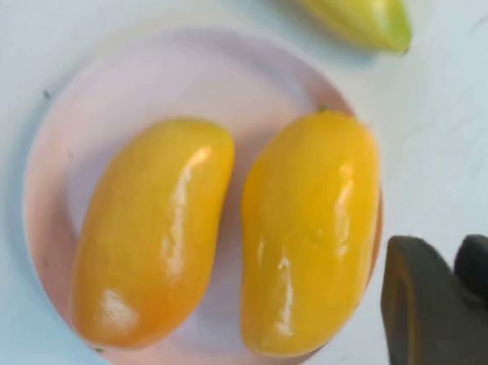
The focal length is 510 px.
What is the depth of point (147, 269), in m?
0.235
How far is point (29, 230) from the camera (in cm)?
28.1
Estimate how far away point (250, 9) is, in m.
0.272
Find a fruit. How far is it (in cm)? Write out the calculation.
Pixel: (146, 251)
Edge pixels: (126, 347), (172, 120)
Apparent size = √((172 − 126)² + (347 − 120)²) = 232 px
Actual size ≈ 11.0 cm
Distance from the camera = focal length × actual size ÷ apparent size = 510 × 11.0 ÷ 232 = 24.2 cm
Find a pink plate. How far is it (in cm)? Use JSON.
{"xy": [233, 78], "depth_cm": 27.2}
